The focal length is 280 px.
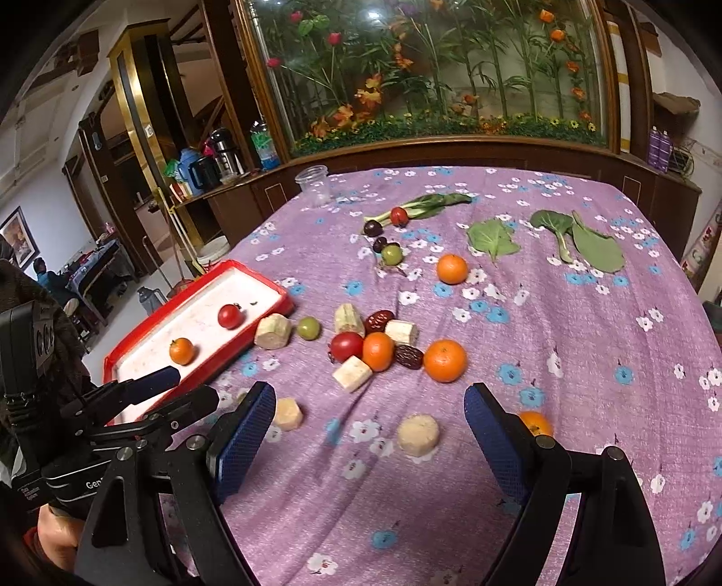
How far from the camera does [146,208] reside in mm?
3314

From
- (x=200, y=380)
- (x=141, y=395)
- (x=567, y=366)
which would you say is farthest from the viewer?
(x=200, y=380)

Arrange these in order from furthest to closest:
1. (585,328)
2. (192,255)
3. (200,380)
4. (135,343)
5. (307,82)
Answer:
(192,255) → (307,82) → (135,343) → (200,380) → (585,328)

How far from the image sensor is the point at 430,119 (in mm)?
1104

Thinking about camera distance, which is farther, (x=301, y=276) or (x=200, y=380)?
(x=301, y=276)

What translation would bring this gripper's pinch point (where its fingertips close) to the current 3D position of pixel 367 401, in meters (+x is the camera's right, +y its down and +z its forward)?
(-0.001, 0.041, 0.099)

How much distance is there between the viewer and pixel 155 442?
9.6 cm

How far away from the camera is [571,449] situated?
5.87 inches

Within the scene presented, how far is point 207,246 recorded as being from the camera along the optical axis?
189.1cm

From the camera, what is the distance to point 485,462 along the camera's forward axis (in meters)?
0.166

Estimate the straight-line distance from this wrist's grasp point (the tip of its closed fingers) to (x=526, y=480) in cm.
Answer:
8.4

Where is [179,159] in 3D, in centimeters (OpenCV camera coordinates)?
(-136.8, -109.7, 144.4)

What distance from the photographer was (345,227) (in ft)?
1.564

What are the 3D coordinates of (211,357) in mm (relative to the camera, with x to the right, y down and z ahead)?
(-169, 51, 263)

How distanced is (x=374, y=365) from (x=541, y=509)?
194 mm

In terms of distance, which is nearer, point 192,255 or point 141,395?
point 141,395

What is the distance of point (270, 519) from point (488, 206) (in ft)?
1.760

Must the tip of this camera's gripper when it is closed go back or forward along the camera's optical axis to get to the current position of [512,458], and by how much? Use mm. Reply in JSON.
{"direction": "back", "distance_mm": 62}

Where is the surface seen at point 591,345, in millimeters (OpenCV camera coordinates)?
(219, 34, 206)

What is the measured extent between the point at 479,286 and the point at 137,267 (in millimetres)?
4150

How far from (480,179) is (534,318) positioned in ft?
1.460

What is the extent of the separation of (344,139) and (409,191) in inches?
38.12

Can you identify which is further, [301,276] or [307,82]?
[307,82]

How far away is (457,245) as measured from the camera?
1.173 ft

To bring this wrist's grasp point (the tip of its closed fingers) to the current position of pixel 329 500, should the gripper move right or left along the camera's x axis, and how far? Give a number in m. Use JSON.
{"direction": "left", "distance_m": 0.030}

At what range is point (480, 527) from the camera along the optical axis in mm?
131

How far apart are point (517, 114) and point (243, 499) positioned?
1.570 m
